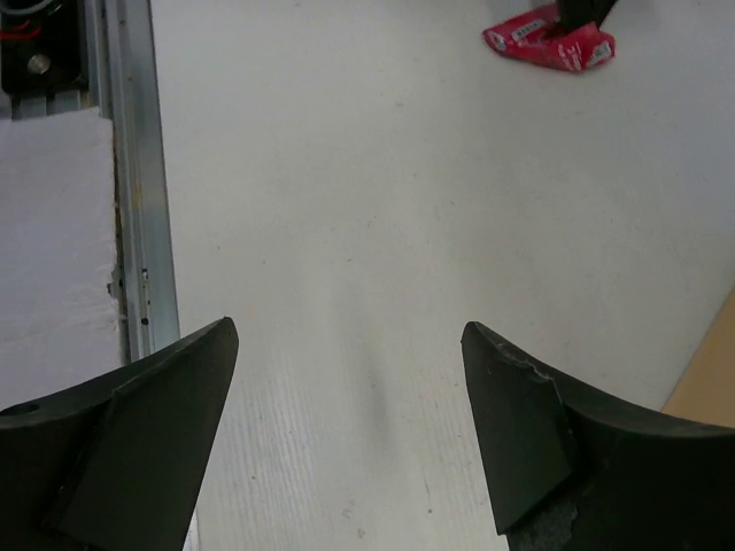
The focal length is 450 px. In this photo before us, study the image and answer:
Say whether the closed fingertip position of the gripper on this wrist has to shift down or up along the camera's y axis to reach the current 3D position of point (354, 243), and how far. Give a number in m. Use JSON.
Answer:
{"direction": "up", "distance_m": 0.046}

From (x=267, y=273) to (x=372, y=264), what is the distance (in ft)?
0.266

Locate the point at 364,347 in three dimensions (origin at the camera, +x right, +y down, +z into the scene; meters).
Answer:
(-0.002, 0.047, 0.328)

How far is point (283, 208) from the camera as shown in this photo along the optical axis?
1.174 ft

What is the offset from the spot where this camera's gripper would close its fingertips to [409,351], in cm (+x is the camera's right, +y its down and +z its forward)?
(3.6, 3.4, 17.7)

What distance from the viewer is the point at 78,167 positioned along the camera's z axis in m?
0.370

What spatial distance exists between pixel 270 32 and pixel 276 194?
0.530 feet

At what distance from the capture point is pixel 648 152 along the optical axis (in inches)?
14.39

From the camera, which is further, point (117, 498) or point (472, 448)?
point (472, 448)

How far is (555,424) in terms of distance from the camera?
0.080 meters

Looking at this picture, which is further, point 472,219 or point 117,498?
point 472,219

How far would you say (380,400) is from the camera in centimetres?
31.8

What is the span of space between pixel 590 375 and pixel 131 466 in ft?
1.029

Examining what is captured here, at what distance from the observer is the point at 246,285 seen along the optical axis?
34.2 cm

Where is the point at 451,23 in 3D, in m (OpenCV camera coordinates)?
(0.076, -0.234, 0.403)

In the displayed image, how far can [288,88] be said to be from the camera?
0.387 meters

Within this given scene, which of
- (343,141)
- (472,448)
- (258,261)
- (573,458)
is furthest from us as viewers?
(343,141)

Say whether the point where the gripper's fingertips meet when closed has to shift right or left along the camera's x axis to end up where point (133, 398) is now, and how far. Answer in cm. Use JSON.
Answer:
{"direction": "left", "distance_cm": 3.8}

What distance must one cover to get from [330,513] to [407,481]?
0.183ft

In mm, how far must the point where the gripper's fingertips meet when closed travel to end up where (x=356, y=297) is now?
189

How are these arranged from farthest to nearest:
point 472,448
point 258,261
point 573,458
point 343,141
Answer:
point 343,141 > point 258,261 > point 472,448 > point 573,458

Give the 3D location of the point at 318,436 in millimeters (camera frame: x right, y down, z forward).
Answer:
(-34, 107, 312)

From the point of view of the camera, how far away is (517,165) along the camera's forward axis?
364 millimetres

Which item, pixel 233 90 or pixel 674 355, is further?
pixel 233 90

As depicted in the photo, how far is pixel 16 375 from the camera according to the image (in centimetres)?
32.5

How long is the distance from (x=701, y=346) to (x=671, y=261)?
66mm

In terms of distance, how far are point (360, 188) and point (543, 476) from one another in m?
0.300
